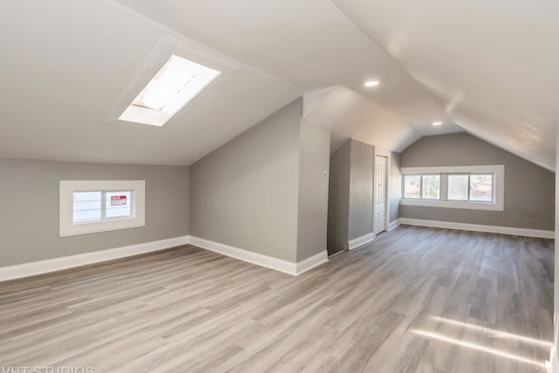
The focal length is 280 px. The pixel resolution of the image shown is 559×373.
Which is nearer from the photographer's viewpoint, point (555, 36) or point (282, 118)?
point (555, 36)

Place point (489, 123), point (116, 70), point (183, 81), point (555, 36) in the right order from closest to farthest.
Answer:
point (555, 36)
point (116, 70)
point (183, 81)
point (489, 123)

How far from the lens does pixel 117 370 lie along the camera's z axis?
6.34ft

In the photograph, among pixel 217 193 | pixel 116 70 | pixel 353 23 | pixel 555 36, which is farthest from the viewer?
pixel 217 193

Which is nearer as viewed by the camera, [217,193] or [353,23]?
[353,23]

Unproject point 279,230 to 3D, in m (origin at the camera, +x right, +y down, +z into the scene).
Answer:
(-0.01, 0.63, 4.06)

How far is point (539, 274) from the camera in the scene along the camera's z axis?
4240mm

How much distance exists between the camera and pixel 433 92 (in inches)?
138

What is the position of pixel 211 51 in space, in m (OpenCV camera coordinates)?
(-0.63, -1.26, 2.58)

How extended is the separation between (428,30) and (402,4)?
29cm

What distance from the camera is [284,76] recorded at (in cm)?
322

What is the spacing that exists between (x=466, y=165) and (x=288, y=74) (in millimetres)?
6475

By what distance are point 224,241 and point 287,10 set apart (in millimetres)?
3732

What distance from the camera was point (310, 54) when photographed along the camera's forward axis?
260 centimetres

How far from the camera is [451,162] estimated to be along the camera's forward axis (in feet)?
25.2

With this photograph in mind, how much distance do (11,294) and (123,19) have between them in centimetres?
316

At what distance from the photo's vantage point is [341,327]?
2641 millimetres

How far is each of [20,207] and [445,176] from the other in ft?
29.6

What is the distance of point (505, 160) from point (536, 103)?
6322 millimetres

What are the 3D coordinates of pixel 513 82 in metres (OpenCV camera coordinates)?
(1.41, -0.63, 1.75)

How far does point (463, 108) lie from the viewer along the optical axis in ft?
12.0

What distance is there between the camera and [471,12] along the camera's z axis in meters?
1.15

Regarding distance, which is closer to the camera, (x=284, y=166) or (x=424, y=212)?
(x=284, y=166)
